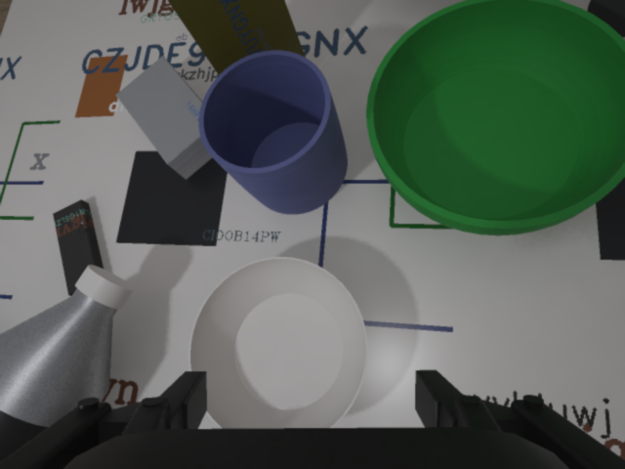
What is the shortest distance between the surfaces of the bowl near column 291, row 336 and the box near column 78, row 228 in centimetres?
approx. 9.2 cm
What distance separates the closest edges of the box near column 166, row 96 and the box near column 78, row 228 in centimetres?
approx. 6.8 cm
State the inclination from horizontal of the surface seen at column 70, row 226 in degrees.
approx. 0°
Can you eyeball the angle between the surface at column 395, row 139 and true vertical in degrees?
approx. 37°
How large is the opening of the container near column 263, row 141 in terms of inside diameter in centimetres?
approx. 6.7 cm
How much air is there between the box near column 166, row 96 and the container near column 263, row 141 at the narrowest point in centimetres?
approx. 1.7 cm
